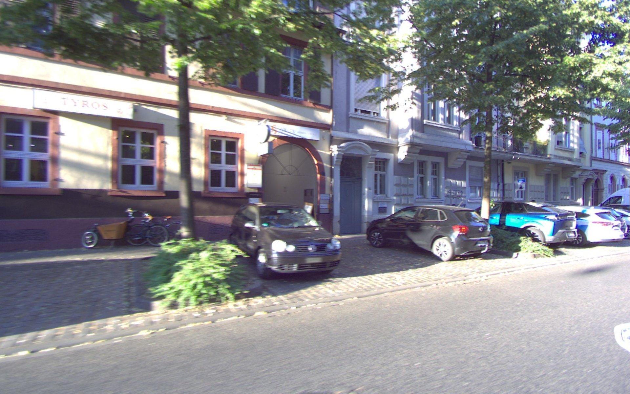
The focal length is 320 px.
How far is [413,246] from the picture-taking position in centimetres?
1015

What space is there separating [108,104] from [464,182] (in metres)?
17.3

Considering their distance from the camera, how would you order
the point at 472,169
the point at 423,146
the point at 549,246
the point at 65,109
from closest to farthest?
the point at 65,109
the point at 549,246
the point at 423,146
the point at 472,169

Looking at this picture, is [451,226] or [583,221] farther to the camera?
[583,221]

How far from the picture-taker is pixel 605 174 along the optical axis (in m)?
28.4

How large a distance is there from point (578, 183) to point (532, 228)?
19.7m

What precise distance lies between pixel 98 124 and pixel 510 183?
22097 mm

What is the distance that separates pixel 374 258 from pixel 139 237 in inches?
278

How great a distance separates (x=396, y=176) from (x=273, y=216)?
8794 mm

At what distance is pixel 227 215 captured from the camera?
11642 mm

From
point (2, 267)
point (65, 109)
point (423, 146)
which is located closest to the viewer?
point (2, 267)

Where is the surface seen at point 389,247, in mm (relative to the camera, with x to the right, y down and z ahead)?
(2303, 1460, 10319)

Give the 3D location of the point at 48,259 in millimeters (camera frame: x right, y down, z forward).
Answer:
(-6330, 1350, 7595)

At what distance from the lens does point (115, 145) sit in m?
10.1

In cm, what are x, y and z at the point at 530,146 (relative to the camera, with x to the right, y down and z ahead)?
(1470, -349, 2226)

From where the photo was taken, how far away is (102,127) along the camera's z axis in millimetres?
9748

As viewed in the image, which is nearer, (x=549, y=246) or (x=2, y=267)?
(x=2, y=267)

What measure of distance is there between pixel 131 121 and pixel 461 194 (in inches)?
650

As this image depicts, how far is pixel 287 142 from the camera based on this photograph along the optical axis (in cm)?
1519

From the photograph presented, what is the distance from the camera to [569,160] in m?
23.1

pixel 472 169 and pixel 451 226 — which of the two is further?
pixel 472 169

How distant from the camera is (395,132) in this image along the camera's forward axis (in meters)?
15.8

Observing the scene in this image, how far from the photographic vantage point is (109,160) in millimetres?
9850
